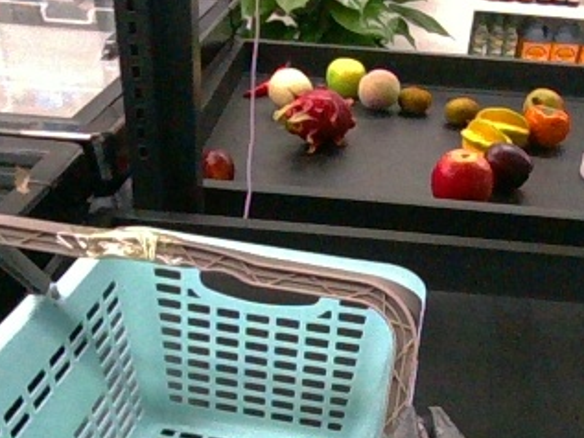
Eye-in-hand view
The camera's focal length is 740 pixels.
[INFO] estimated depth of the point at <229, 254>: 40 cm
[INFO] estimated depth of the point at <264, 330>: 66 cm
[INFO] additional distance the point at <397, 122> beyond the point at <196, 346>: 78 cm
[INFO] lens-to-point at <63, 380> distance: 57 cm
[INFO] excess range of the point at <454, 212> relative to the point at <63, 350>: 43 cm
